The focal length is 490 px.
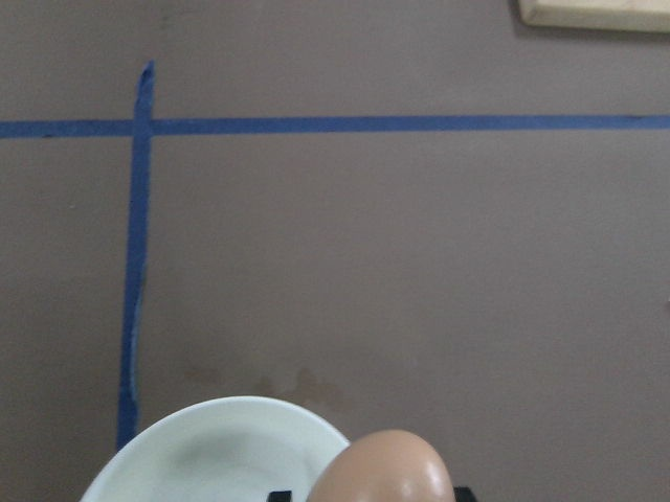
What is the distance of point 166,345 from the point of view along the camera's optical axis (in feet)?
0.781

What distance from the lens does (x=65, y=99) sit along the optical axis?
0.265 m

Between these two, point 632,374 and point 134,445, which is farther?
point 632,374

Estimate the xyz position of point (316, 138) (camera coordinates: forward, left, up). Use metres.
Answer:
(0.280, 0.011, 0.066)

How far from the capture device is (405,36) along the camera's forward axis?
0.307m

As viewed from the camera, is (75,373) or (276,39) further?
(276,39)

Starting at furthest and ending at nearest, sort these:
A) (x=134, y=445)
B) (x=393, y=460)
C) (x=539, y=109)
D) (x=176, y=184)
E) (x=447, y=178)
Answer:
(x=539, y=109) → (x=447, y=178) → (x=176, y=184) → (x=134, y=445) → (x=393, y=460)

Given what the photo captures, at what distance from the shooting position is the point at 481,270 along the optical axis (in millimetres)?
271

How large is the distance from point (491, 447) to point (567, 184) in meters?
0.160

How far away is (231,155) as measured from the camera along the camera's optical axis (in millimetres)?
270

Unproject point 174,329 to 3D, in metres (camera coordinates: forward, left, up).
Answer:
(0.241, 0.080, -0.038)

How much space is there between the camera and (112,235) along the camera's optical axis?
24.9cm

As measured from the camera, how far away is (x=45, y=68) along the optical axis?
268 millimetres

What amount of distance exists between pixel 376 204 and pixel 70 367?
175 millimetres

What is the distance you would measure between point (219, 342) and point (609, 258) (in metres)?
0.226

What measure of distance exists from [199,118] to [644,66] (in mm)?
294

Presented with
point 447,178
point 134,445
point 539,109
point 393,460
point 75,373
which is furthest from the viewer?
point 539,109

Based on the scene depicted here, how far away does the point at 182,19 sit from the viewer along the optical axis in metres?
0.288

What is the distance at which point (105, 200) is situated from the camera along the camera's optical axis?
0.253m

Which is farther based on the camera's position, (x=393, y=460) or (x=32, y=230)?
(x=32, y=230)

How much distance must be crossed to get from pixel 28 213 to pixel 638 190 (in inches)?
13.65

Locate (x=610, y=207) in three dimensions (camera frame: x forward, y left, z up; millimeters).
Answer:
(294, -166, 28)

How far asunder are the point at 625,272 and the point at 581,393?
78 mm
